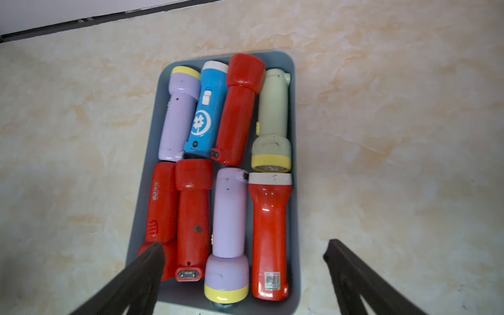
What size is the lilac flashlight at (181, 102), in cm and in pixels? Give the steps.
Physical size ≈ 11.9 cm
Edges: (173, 161), (187, 67)
Size in the image = sqrt((187 - 173)^2 + (161 - 67)^2) = 95 px
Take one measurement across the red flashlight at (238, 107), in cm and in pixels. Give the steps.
Physical size ≈ 12.6 cm
Edges: (226, 165), (249, 55)
Size in the image = sqrt((249 - 226)^2 + (165 - 55)^2) = 112 px
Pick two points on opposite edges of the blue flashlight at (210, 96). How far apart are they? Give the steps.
Physical size ≈ 11.2 cm
Edges: (197, 155), (218, 62)
Size in the image = sqrt((218 - 197)^2 + (155 - 62)^2) = 95 px
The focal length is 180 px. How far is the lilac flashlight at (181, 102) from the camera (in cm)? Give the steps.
Depth = focal length * physical size / size in the image = 180 * 11.9 / 95 = 22.5 cm
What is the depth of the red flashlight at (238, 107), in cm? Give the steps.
Depth = focal length * physical size / size in the image = 180 * 12.6 / 112 = 20.2 cm
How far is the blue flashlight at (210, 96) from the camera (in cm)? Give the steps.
Depth = focal length * physical size / size in the image = 180 * 11.2 / 95 = 21.2 cm
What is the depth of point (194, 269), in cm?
18.7
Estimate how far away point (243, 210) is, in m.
0.201
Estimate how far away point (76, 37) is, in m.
0.377
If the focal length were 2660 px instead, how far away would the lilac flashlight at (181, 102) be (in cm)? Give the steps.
Depth = focal length * physical size / size in the image = 2660 * 11.9 / 95 = 333.2 cm
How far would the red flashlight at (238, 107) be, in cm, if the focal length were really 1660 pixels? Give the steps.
Depth = focal length * physical size / size in the image = 1660 * 12.6 / 112 = 186.8 cm
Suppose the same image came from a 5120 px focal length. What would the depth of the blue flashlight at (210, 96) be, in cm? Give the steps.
Depth = focal length * physical size / size in the image = 5120 * 11.2 / 95 = 603.6 cm
